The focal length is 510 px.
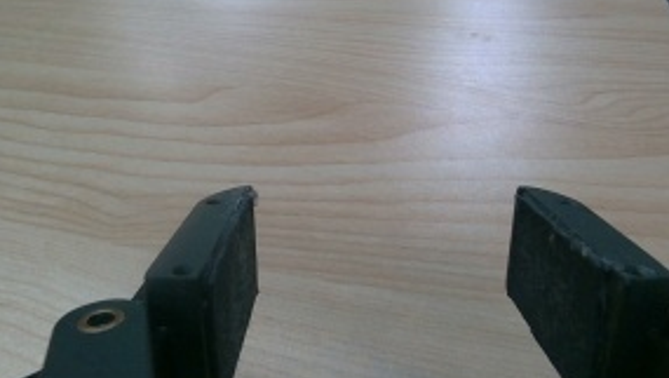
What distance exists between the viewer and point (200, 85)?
218 mm

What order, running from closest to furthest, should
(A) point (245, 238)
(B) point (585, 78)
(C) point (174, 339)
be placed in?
(C) point (174, 339)
(A) point (245, 238)
(B) point (585, 78)

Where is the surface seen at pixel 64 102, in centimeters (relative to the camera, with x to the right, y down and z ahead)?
(-11.1, -3.6, 21.2)

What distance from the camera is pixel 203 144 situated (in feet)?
0.629

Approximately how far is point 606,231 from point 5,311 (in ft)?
0.498

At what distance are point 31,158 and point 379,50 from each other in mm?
149

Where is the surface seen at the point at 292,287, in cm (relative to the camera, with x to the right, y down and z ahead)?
(-1.2, 2.9, 14.7)

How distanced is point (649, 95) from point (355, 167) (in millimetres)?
131

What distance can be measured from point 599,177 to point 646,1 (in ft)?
0.490

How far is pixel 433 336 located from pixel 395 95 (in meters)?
0.109

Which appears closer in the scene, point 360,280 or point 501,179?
point 360,280

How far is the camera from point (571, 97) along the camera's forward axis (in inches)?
8.25

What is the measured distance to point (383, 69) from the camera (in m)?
0.225

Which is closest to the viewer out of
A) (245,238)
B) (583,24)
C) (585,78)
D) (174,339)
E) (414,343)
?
(174,339)

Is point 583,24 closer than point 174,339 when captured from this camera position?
No

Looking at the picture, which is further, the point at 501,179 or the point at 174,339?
the point at 501,179

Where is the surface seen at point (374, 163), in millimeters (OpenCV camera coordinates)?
(14, -9, 184)

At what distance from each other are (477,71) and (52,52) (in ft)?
0.636

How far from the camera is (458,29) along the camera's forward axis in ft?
0.815

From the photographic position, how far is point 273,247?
0.517 feet

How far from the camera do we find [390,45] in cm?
23.8

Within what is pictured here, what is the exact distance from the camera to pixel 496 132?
19.4 centimetres

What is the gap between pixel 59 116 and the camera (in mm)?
205
